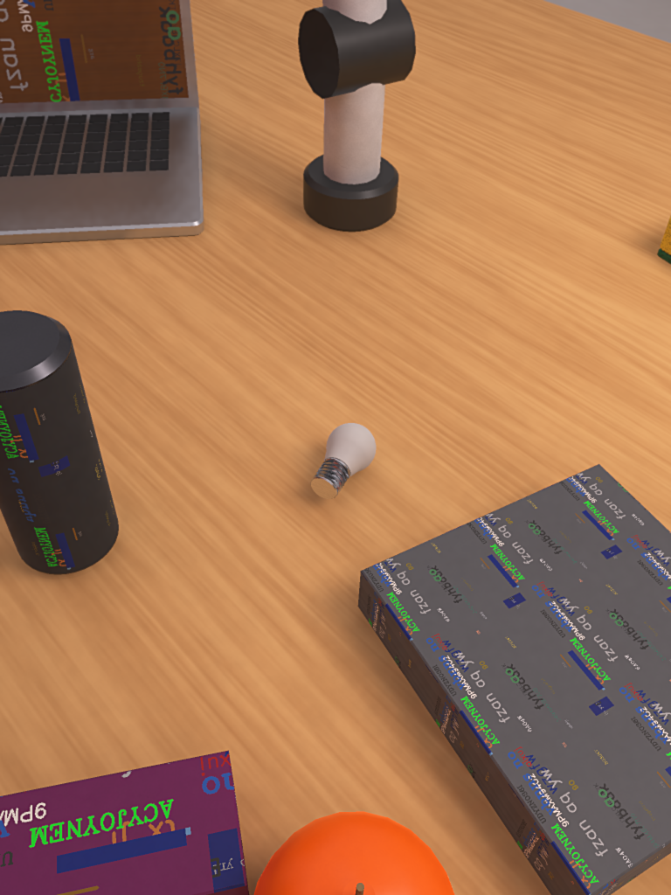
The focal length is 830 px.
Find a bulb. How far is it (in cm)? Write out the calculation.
Pixel: (343, 458)
Endpoints: (312, 486), (368, 430)
Size in pixels = √((368 − 312)² + (486 − 430)²) = 79 px
Real size ≈ 4.6 cm
Distance from the camera = focal length × real size / size in pixels = 830 × 4.6 / 79 = 48.3 cm
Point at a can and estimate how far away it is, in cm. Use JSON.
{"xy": [50, 450], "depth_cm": 36.8}
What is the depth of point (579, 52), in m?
0.942
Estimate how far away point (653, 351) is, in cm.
57.1
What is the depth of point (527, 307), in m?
0.604
